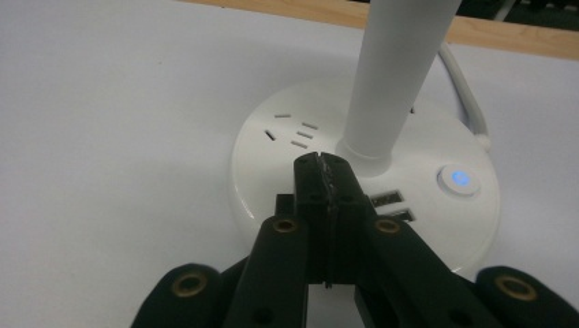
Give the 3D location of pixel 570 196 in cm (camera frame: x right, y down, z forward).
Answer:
(15.3, 1.8, 16.0)

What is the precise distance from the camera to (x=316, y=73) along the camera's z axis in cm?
21.8

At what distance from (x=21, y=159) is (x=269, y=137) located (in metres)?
0.141

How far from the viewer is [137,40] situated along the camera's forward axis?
23.8 cm

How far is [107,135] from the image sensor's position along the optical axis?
17.4 cm

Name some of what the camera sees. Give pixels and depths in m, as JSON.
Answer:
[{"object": "blue-lit button", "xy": [458, 179], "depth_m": 0.123}, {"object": "stem", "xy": [392, 75], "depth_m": 0.090}]

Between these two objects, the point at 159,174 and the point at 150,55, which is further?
the point at 150,55

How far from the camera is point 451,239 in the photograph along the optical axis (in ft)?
0.357

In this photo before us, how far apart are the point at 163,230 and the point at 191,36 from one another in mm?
174

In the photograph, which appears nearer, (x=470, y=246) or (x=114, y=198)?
(x=470, y=246)

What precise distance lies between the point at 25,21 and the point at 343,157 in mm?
302

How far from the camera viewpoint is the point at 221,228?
14.0 cm

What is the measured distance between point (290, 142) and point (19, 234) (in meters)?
0.131

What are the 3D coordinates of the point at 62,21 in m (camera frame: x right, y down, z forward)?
(-0.195, -0.122, 0.253)

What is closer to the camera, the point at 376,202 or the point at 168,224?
the point at 376,202

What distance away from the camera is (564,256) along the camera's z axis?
138 millimetres

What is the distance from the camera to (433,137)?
0.457 feet

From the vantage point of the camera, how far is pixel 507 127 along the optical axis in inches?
7.53
